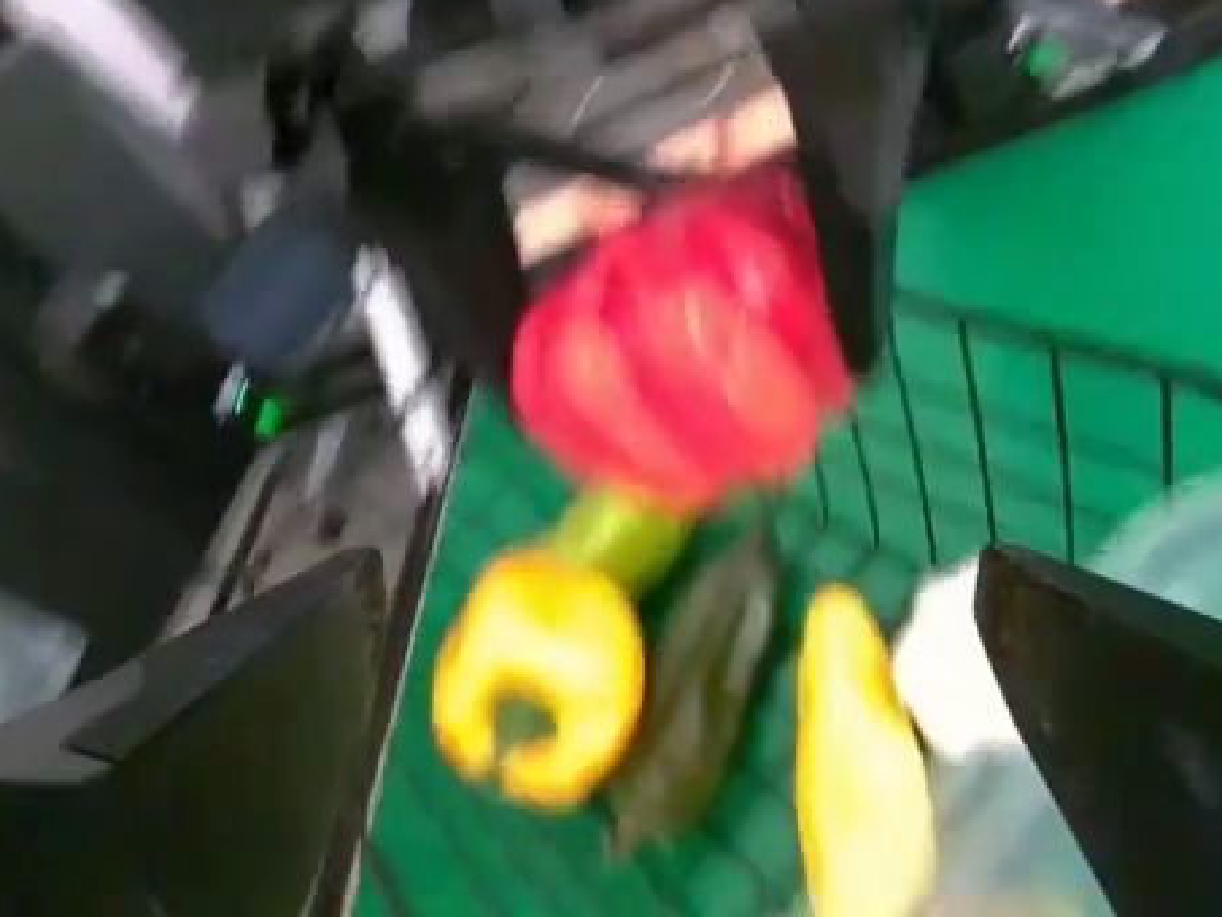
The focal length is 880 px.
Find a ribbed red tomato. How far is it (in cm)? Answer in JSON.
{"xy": [681, 365], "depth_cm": 17.1}
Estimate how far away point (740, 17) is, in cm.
15.0
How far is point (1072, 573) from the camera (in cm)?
9.6
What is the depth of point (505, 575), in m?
0.345
